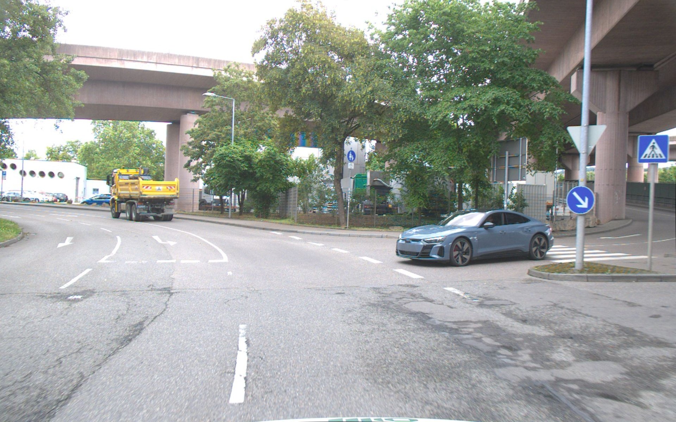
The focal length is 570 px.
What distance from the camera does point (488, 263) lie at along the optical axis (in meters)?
14.9

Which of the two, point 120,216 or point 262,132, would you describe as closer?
point 120,216

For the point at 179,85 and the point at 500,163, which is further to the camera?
the point at 179,85

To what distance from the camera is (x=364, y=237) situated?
25.2 meters

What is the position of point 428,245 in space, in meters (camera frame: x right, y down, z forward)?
(2.15, 0.92, 14.37)

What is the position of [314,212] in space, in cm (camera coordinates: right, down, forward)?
(-181, 27, 3546)

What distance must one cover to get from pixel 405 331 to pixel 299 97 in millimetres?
23911

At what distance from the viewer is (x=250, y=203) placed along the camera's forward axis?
2000 inches

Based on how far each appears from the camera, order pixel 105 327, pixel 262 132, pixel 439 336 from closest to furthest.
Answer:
pixel 439 336 < pixel 105 327 < pixel 262 132

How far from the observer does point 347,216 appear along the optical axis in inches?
1470

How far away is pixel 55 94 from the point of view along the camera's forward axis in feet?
82.9

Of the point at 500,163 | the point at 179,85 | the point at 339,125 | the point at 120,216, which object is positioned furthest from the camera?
the point at 179,85

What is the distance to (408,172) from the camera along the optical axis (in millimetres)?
31060

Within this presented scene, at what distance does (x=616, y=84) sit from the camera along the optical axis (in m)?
38.8

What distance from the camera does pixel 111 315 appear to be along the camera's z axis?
26.4 feet

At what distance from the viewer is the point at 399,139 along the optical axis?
29.2 metres

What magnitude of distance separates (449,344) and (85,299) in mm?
6185

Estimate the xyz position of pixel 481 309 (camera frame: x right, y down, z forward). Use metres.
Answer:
(2.04, 1.44, 8.39)

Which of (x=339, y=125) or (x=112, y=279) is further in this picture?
(x=339, y=125)

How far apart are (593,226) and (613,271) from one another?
76.5 feet

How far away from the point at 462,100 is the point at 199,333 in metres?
24.4

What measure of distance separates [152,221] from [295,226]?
11.7 metres

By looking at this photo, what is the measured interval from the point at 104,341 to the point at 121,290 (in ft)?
12.7
